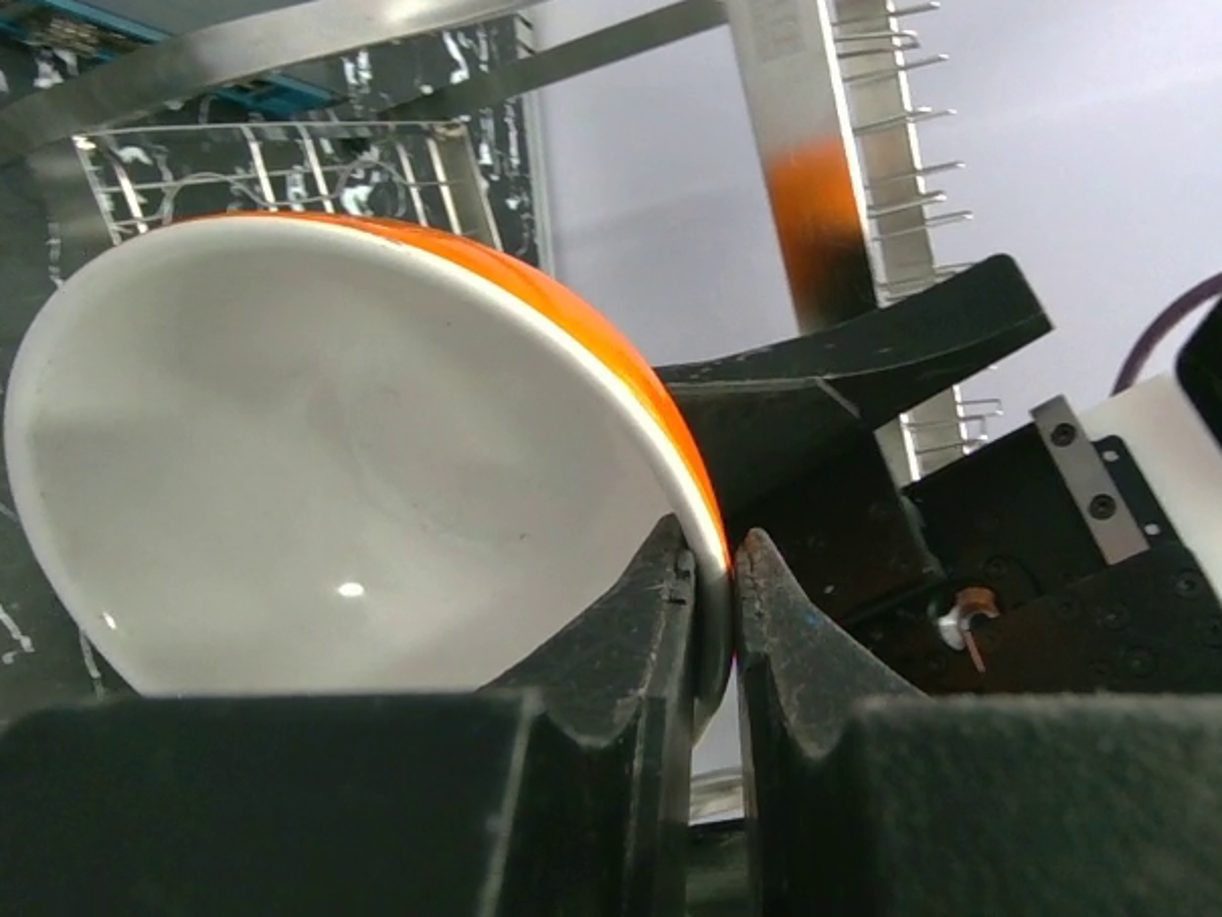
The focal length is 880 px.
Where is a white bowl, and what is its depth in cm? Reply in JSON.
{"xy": [355, 460], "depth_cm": 15.3}
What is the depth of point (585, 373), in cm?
11.2
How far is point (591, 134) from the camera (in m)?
0.889
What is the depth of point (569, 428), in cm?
14.2
